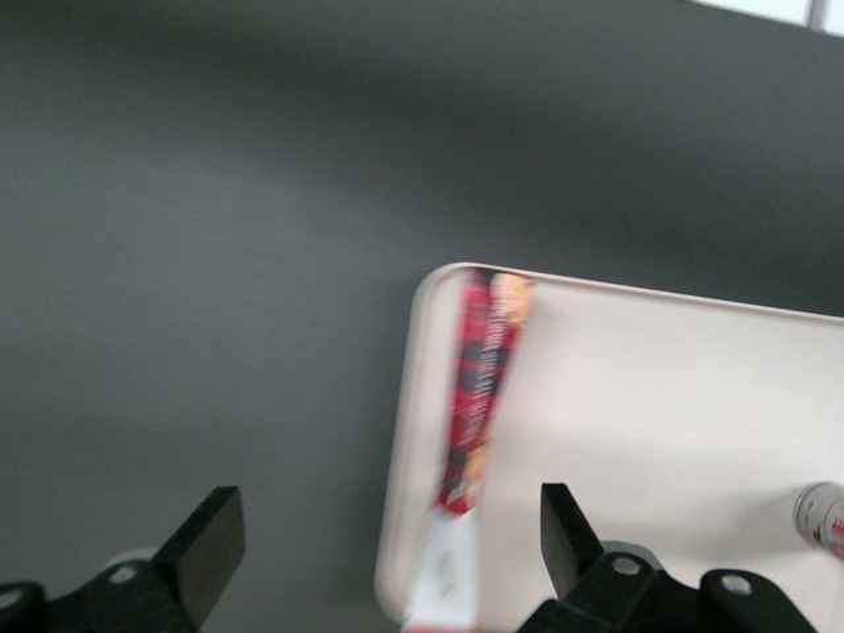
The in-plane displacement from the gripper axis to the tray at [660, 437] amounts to 18.9cm to the right and 6.9cm down.
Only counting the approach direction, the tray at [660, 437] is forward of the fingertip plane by 20.9cm.
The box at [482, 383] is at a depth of 32.7cm.
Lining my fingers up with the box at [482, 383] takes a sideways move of 4.9cm to the right.
